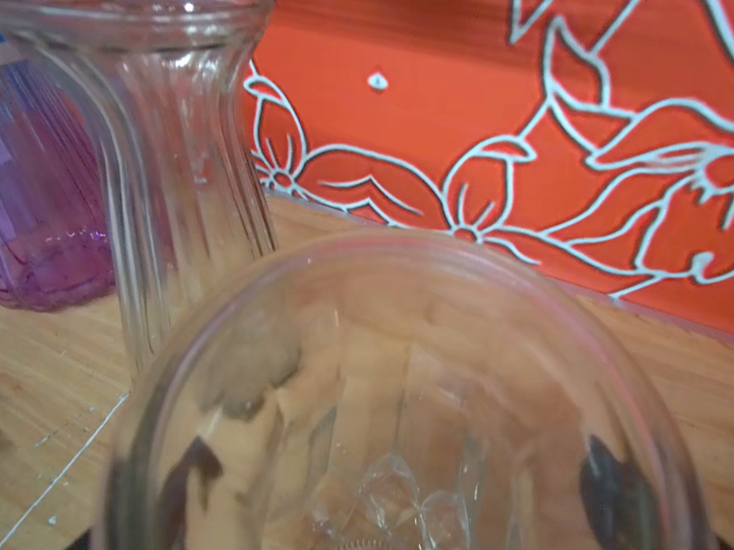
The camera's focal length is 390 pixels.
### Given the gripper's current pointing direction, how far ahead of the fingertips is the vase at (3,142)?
approx. 19.4 centimetres

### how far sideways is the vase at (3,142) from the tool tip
26.6 centimetres left

